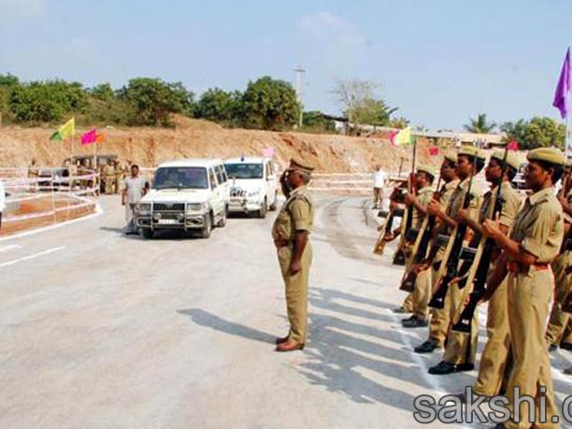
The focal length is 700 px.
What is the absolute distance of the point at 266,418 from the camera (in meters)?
5.33

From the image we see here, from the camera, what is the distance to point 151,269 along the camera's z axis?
40.9 ft

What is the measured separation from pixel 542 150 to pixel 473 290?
130cm

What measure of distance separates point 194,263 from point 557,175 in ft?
29.6

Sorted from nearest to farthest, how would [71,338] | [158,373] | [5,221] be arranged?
[158,373] → [71,338] → [5,221]

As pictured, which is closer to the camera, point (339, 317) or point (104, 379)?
point (104, 379)

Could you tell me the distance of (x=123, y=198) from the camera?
19192 mm

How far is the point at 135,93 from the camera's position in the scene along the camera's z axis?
2318 inches

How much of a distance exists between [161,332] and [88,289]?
115 inches

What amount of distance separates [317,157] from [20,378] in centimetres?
5275

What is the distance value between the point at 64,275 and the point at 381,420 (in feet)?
25.3

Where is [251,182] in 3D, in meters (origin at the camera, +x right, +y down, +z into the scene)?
(-1.11, -1.03, 22.75)

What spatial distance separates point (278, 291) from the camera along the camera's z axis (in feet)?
34.9

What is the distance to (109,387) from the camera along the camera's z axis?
19.7 ft

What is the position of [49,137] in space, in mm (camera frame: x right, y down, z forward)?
(-17225, -5572, 50690)

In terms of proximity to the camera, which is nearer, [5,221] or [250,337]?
[250,337]

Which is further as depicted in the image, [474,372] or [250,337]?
[250,337]

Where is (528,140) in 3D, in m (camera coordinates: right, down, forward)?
(26.87, -8.19, 77.78)

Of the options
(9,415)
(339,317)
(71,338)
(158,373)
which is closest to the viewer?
(9,415)

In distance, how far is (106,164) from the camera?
35.4 m

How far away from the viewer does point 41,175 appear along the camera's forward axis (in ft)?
120

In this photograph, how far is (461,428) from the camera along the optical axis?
5.24 meters

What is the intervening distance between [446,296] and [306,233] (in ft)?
5.32
